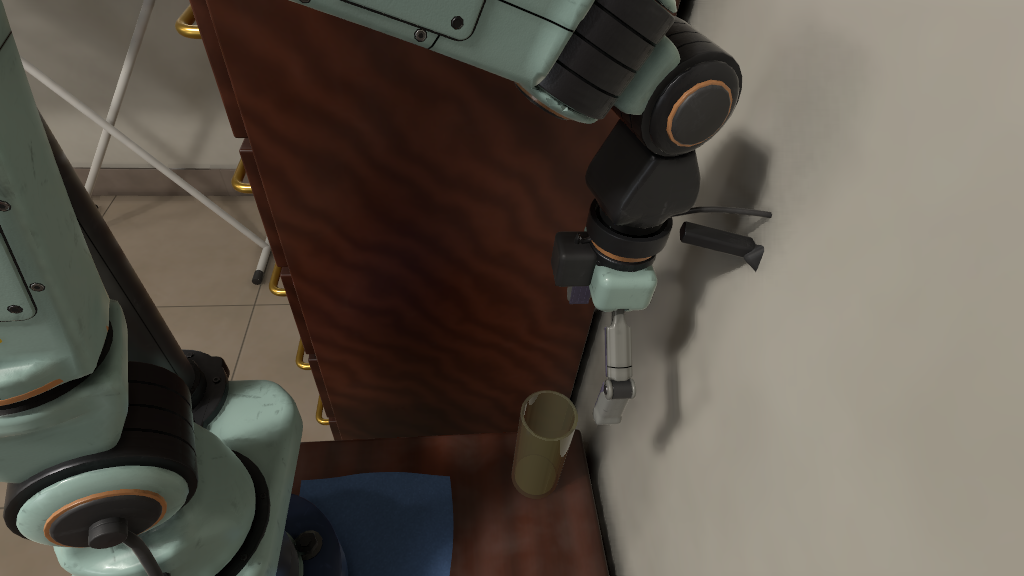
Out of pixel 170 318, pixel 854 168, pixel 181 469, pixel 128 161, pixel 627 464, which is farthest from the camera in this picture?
pixel 128 161

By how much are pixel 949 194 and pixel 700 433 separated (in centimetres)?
22.7

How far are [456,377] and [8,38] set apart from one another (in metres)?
0.523

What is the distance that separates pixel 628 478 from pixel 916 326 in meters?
0.365

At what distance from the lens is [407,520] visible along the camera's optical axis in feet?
1.847

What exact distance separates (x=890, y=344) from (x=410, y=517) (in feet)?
1.592

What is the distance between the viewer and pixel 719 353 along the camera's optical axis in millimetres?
341

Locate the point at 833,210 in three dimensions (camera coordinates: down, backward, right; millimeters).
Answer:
(-34, -239, 140)

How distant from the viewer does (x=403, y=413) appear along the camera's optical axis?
0.698 meters

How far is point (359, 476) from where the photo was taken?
23.18 inches

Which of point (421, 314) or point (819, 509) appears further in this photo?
point (421, 314)

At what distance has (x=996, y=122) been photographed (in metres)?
0.168

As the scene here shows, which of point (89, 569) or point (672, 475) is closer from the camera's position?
point (89, 569)

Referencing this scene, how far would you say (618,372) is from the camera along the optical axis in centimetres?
32.1

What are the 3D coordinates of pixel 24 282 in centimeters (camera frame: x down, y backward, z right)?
(-0.2, -18.8, -16.7)

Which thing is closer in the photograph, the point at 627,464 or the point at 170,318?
the point at 627,464

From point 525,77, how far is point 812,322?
0.172 meters

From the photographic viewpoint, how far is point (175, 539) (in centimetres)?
30.9

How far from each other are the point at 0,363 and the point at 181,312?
1.644 metres

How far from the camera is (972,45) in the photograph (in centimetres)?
17.5

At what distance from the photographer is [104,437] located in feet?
0.823

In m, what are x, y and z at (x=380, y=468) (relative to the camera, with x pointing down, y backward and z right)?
(0.198, -0.600, -0.144)

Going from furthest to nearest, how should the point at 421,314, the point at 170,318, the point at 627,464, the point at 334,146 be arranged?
the point at 170,318
the point at 421,314
the point at 627,464
the point at 334,146
